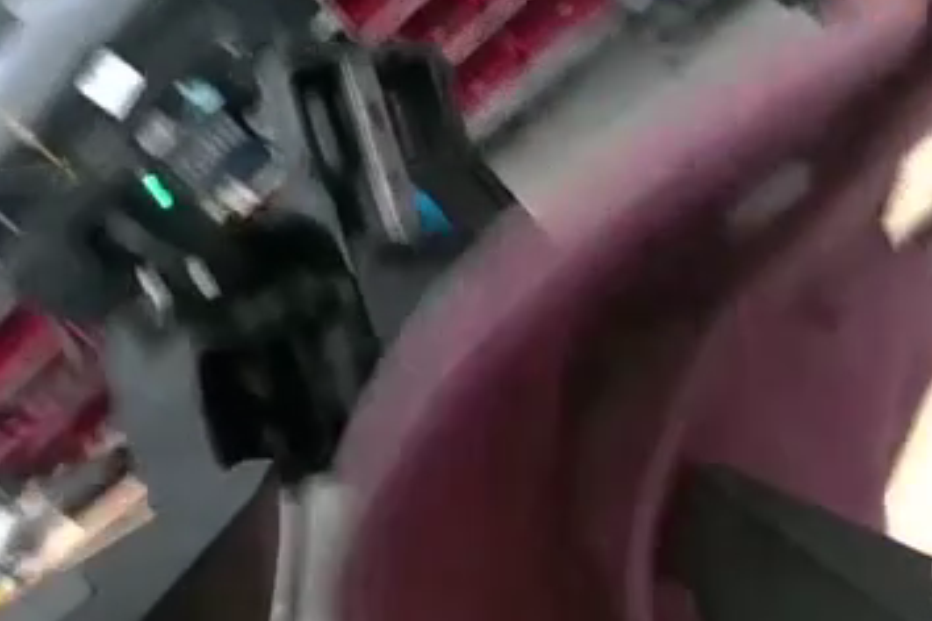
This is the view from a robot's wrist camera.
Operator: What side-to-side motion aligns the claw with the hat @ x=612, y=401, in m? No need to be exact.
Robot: right 0.02 m
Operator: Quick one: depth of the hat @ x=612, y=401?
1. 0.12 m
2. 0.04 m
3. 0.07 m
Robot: 1
